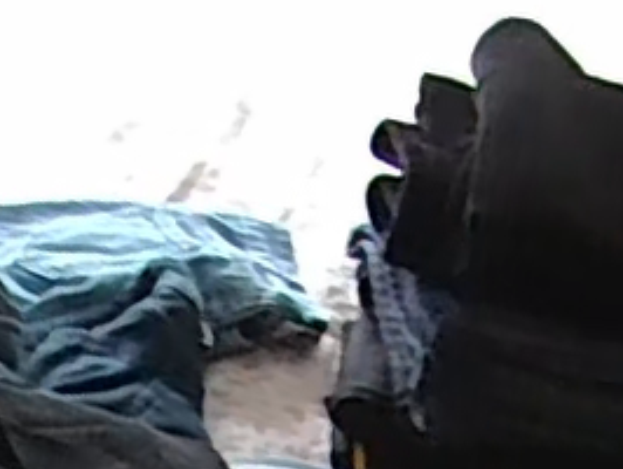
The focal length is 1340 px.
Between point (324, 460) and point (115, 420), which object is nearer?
point (115, 420)

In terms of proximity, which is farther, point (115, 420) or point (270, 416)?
point (270, 416)

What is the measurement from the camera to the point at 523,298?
708mm

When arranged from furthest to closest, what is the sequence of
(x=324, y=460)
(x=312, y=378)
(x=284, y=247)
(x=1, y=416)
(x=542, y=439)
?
(x=284, y=247) > (x=312, y=378) > (x=324, y=460) > (x=542, y=439) > (x=1, y=416)

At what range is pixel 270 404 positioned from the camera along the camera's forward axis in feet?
2.992

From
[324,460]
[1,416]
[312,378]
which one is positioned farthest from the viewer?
[312,378]

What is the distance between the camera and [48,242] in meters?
1.021

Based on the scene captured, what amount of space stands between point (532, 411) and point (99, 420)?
0.786ft

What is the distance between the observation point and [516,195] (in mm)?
723

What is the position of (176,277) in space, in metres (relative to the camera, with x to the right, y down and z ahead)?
(-0.090, 0.029, 0.890)

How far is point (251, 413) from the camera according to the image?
89.5 cm

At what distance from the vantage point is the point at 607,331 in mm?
708

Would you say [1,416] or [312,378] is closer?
[1,416]

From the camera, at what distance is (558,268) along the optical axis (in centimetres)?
70.6

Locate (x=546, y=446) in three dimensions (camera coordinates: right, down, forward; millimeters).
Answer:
(134, 121, 759)

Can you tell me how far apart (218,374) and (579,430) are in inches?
11.06

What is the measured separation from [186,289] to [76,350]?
0.371ft

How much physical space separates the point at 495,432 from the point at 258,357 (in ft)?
0.775

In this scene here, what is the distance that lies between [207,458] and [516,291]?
0.196 meters

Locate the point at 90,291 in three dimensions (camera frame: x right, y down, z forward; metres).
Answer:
(-0.154, 0.040, 0.925)

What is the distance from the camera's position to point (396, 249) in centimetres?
75.2

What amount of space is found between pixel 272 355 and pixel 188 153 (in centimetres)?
34.6

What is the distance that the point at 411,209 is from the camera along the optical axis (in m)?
0.748
